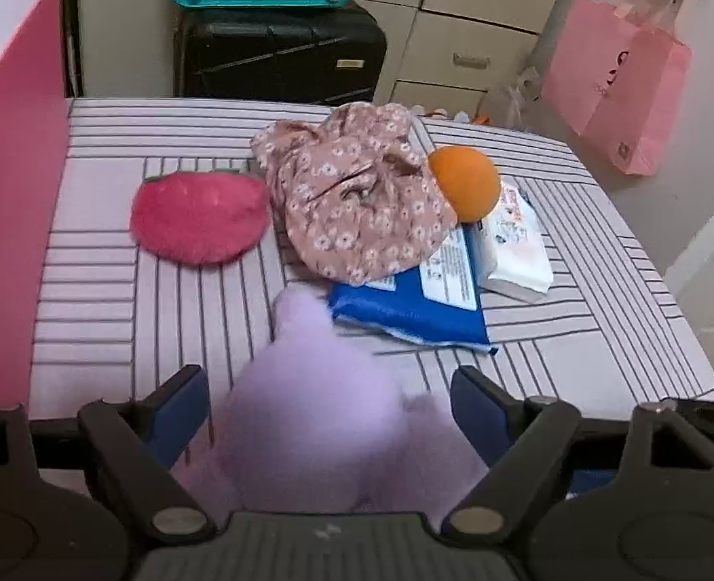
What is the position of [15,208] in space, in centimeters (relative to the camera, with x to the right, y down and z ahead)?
(-12.9, -2.9, 15.9)

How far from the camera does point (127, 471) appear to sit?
72 mm

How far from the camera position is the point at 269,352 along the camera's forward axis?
21.2 centimetres

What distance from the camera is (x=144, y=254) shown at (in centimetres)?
22.9

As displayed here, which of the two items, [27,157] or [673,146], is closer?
[27,157]

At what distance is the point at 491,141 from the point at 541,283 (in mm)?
164

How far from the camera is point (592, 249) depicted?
331 millimetres

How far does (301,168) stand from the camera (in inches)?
9.18

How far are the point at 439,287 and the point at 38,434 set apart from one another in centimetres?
19.4

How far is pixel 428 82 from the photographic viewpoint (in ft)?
3.717

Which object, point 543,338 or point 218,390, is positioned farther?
point 543,338

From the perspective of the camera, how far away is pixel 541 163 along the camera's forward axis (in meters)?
0.385

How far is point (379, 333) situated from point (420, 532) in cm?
17.9

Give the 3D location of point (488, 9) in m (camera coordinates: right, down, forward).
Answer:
(0.308, -0.628, 0.995)

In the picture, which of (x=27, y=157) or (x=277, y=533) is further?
(x=27, y=157)

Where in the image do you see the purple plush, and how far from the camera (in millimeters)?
(320,421), 195 millimeters

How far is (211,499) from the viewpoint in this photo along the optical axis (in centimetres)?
16.8

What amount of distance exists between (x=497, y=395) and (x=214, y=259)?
14.4 cm
